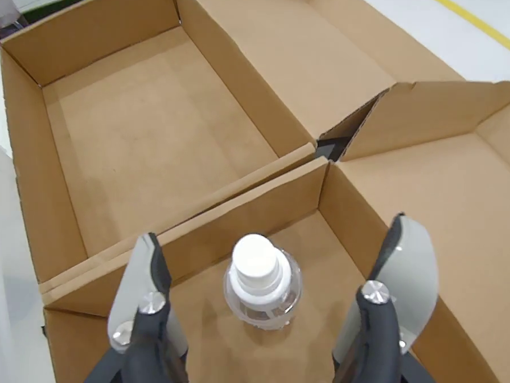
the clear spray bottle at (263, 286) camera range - 102 mm
